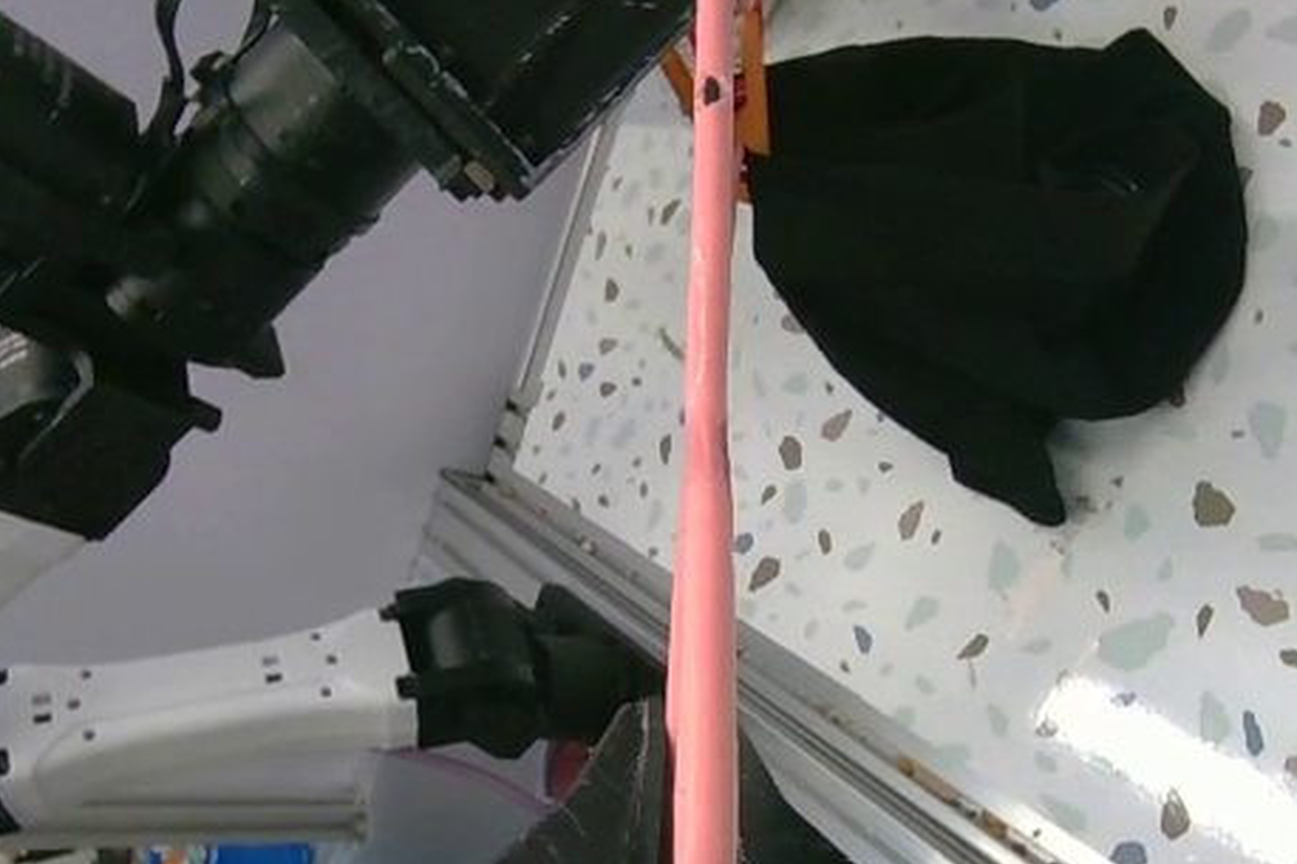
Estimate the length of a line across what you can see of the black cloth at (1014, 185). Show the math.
Physical span ≈ 18.6 cm
Opposite edges: (845, 374), (1148, 37)
Span in pixels = sqrt((1148 - 845)^2 + (374 - 37)^2) = 453 px
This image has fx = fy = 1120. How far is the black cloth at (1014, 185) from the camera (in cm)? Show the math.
Depth = focal length * physical span / span in pixels = 1120 * 18.6 / 453 = 46.0 cm
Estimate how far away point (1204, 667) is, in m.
0.424
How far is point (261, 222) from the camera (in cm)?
33.2
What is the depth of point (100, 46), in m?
0.650
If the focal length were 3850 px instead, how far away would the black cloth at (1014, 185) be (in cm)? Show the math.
Depth = focal length * physical span / span in pixels = 3850 * 18.6 / 453 = 158.1 cm
